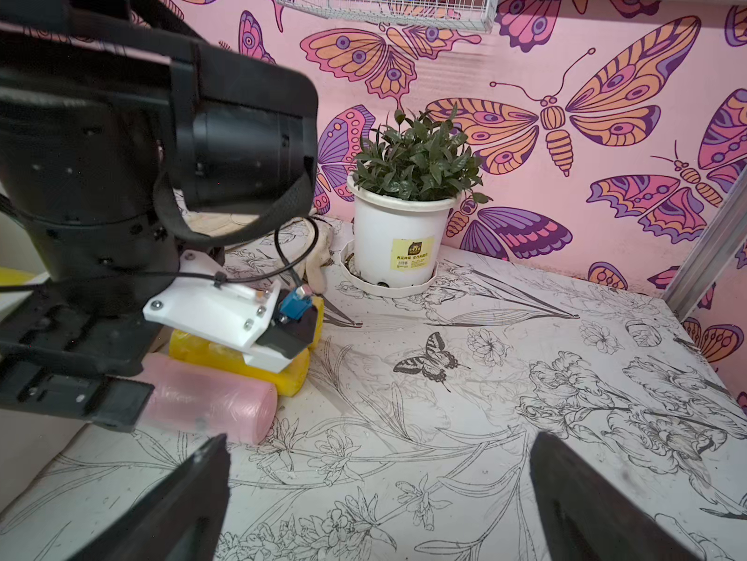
Prompt: Starting at the middle of the photo, does the path to the pink roll head away from or towards the left border?
Response: Towards.

Prompt: Suppose a robot must pull the pink roll, not push it, so it lines up with the image centre. Which side of the pink roll should the gripper hold, left or right?
Response: Right.

